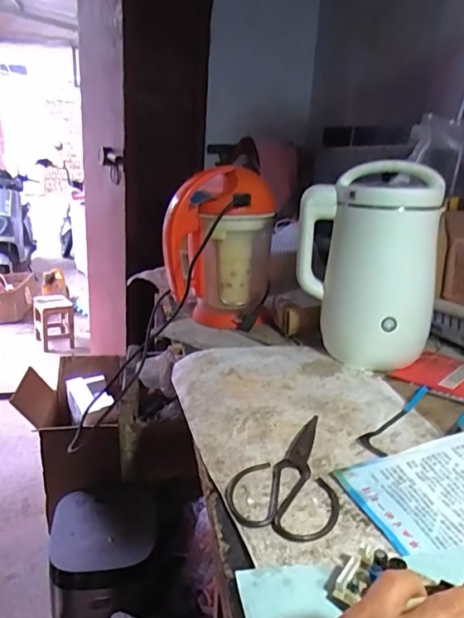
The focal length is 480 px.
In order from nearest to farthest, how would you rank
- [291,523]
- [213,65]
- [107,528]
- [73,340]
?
[291,523] < [107,528] < [213,65] < [73,340]

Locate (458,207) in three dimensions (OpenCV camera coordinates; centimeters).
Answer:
(40.3, -18.0, 84.7)

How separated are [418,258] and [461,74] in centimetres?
67.0

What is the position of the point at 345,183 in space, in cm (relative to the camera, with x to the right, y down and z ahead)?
(16.9, -18.7, 71.0)

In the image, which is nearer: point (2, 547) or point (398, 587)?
point (398, 587)

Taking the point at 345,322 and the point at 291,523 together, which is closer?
the point at 291,523

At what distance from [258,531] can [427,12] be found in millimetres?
1268

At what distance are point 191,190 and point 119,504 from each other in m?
0.85

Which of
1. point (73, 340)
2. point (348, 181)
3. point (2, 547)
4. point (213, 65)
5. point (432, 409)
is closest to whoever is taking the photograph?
point (432, 409)

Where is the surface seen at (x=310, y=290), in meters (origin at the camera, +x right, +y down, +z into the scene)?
(0.127, -0.030, 0.774)

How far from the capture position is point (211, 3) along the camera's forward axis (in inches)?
78.07

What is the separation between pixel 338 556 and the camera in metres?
0.39

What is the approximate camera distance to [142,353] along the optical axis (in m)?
0.86

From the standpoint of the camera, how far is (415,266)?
67.8 cm

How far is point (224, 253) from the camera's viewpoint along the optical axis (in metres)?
0.89

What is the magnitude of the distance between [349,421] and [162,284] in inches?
26.08

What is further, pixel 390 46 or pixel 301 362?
pixel 390 46

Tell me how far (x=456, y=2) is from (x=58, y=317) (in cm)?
228.0

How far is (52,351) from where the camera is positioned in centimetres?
258.3

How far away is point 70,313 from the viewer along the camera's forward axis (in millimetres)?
2629

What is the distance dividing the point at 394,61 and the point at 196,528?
1414 mm

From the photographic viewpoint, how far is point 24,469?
1.68 m

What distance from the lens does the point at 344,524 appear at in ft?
1.40
